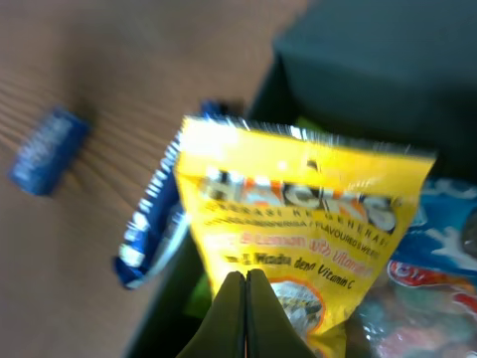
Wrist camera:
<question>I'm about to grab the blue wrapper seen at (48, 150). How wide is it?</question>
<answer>About 1.6in.</answer>
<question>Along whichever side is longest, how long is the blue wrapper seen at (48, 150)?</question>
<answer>Around 3.0in, longest side.</answer>
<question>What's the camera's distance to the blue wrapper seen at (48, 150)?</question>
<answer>10.8in or so.</answer>
